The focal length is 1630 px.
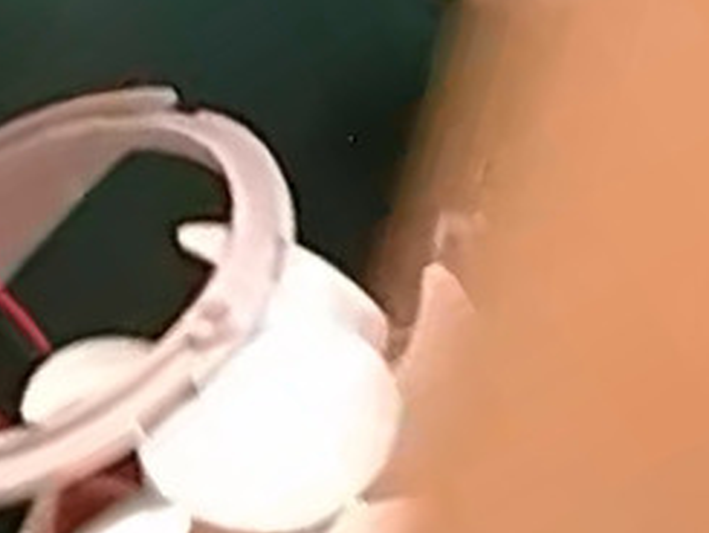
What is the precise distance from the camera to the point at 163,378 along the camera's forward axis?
16.2 centimetres

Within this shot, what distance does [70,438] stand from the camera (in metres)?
0.161

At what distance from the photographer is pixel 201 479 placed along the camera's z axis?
0.158 meters

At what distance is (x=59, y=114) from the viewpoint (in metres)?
0.202

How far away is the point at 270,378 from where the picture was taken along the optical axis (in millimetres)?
165

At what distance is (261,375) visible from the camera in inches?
6.52

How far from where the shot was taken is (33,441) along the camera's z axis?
0.162 meters

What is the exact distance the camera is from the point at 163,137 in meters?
0.197

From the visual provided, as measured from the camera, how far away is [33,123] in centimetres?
20.2
